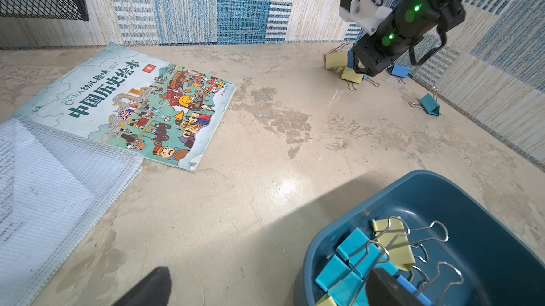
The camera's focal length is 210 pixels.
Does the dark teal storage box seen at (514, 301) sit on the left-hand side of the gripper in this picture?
No.
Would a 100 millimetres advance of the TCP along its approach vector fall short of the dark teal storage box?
No.
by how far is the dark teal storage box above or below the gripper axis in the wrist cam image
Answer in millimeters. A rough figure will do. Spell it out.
Down by one hundred twenty-eight millimetres.
